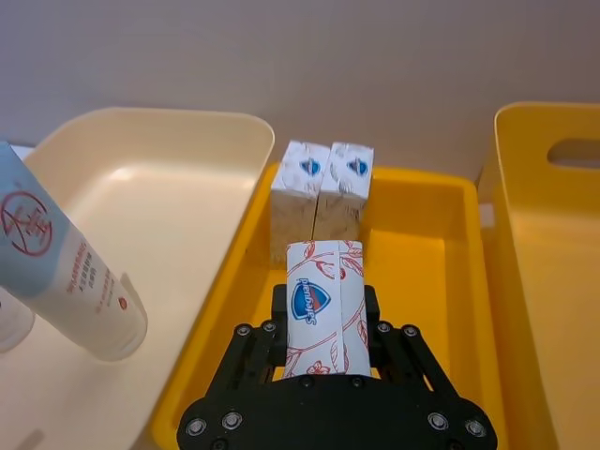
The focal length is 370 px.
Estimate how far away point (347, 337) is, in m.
0.14
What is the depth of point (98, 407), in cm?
27.2
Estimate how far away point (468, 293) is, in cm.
25.1
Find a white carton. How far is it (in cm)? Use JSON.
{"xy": [347, 180], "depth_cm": 26.8}
